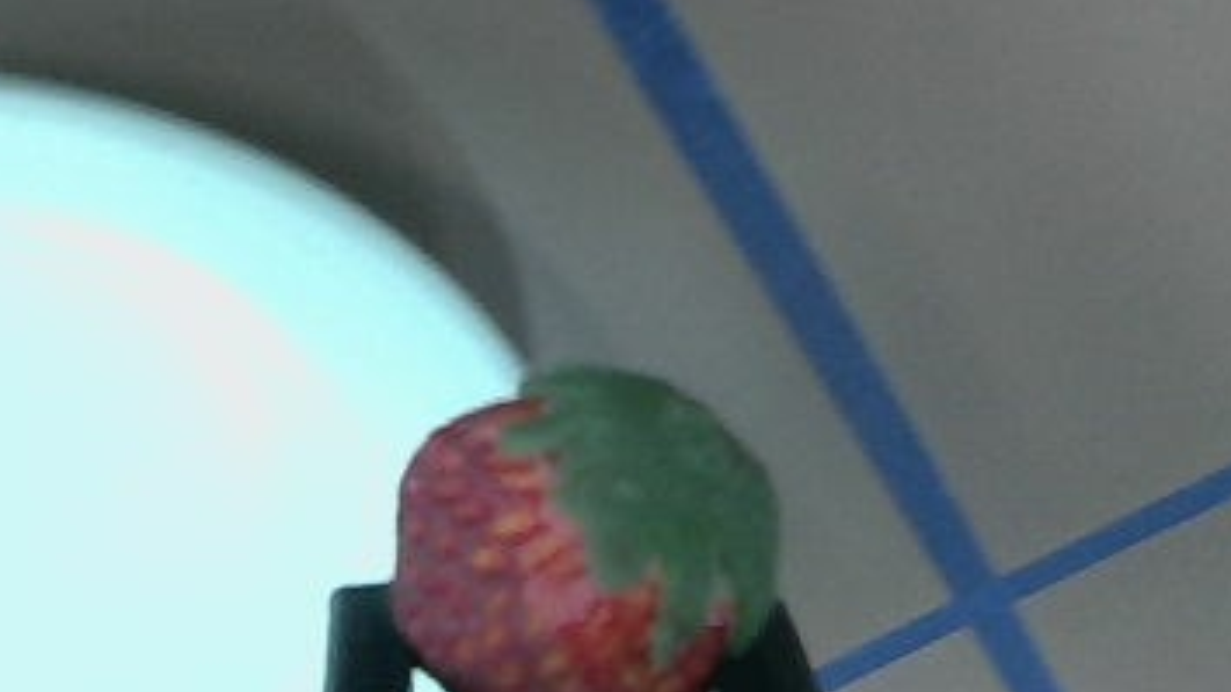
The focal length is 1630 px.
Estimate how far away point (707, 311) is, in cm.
25.7
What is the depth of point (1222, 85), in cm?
24.8
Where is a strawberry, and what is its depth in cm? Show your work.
Location: (582, 561)
Edge pixels: (448, 688), (714, 422)
Span in the image = √((714 − 448)² + (688 − 422)²) = 376 px
True span ≈ 3.2 cm
Distance from the camera = focal length × true span / span in the image = 1630 × 3.2 / 376 = 13.9 cm
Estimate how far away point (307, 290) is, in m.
0.222
